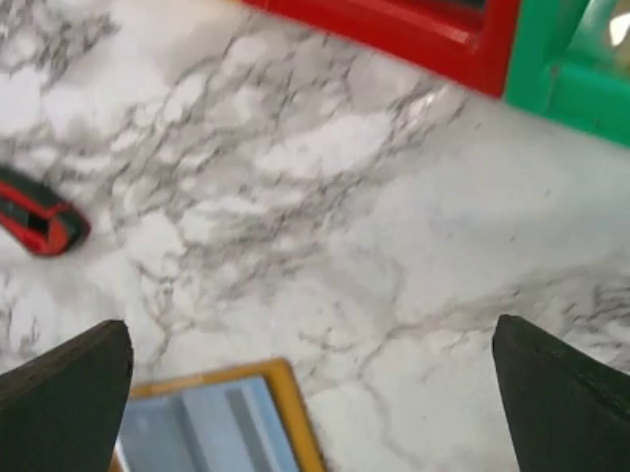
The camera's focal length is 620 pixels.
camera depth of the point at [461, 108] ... 26.6 centimeters
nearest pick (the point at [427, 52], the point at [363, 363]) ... the point at [427, 52]
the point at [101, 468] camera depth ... 12.8 centimeters
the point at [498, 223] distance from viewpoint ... 26.9 centimeters
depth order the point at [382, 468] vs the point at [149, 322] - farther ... the point at [149, 322]
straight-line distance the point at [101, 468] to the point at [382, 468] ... 22.3 centimeters
